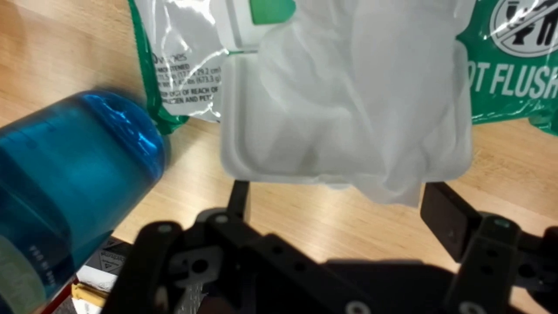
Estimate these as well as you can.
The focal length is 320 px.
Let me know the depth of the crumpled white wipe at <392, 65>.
about 11.5 cm

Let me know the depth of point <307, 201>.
about 25.4 cm

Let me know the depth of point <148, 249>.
about 9.6 cm

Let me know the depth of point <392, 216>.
about 24.6 cm

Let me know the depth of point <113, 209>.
about 19.4 cm

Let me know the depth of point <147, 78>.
about 18.2 cm

